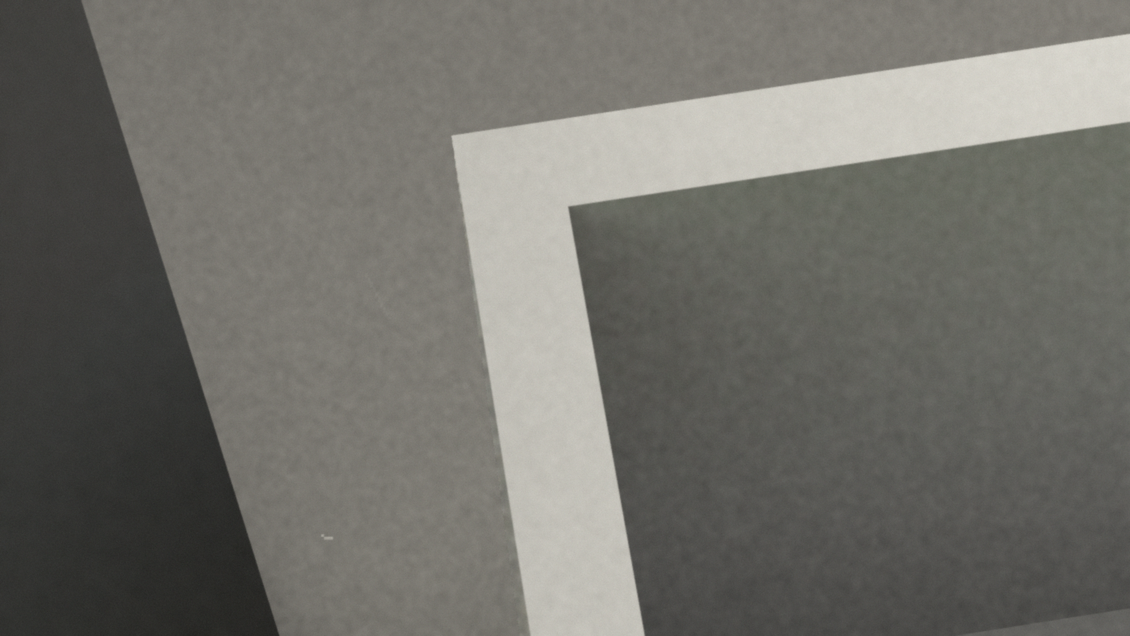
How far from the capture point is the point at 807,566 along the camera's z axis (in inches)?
19.95

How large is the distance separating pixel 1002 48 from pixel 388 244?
0.428ft

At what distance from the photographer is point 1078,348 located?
0.452 m

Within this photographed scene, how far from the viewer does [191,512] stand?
471 mm

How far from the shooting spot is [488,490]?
0.565 metres

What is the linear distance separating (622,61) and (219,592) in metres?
0.164

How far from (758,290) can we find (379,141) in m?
0.195

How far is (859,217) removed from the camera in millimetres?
409

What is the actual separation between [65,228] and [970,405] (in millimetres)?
149

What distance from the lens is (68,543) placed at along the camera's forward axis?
45.1 cm

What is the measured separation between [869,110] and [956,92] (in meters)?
0.012

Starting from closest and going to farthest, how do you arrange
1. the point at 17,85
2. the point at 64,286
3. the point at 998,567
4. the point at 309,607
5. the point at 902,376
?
the point at 17,85 → the point at 64,286 → the point at 902,376 → the point at 998,567 → the point at 309,607

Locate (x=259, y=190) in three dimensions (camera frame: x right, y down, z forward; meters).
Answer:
(-0.061, -0.025, 0.599)

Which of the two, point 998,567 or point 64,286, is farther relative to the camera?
point 998,567

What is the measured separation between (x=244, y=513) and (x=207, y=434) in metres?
0.110

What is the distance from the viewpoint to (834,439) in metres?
0.466

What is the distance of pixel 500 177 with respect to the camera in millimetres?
398

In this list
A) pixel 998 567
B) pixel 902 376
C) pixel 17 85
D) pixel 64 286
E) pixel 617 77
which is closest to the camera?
pixel 17 85

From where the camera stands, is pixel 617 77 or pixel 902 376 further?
pixel 617 77

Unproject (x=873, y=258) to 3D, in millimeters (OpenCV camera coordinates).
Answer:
(43, -8, 419)

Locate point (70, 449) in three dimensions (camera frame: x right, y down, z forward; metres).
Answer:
(-0.071, 0.019, 0.432)

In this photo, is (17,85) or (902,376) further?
(902,376)

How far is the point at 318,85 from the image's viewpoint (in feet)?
2.004
